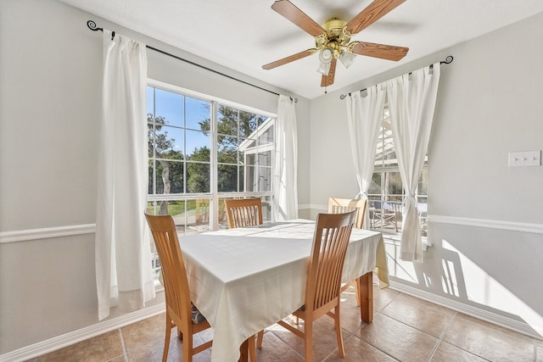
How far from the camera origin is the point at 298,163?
11.5 ft

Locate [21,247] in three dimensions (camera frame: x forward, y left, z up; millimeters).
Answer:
(1551, 1735, -460)

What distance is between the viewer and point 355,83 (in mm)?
2998

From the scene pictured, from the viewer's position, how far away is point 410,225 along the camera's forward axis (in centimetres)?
235

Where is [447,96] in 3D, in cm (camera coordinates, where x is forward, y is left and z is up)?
(224, -177, 85)

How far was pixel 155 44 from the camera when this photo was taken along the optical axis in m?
2.13

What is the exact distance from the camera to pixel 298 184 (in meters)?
3.51

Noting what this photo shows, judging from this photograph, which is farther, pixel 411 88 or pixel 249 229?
pixel 411 88

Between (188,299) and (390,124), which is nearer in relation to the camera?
(188,299)

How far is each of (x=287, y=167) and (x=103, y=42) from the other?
90.2 inches

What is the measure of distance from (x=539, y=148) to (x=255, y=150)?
2690mm

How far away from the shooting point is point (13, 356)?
1.52m

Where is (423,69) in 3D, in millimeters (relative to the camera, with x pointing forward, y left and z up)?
(2314, -1578, 1152)

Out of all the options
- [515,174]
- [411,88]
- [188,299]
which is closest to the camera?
[188,299]

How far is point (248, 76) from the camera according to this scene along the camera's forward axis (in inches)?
112

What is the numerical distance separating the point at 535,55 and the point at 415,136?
99 centimetres

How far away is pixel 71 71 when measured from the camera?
5.68 ft

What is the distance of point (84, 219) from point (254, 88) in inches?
89.8

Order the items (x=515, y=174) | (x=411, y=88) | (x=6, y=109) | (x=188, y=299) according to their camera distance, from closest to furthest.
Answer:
(x=188, y=299), (x=6, y=109), (x=515, y=174), (x=411, y=88)

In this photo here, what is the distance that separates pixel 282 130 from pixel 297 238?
182 centimetres

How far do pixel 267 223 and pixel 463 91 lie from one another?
2.31 meters

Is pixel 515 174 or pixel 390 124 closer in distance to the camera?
pixel 515 174

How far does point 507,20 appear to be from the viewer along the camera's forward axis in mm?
1871
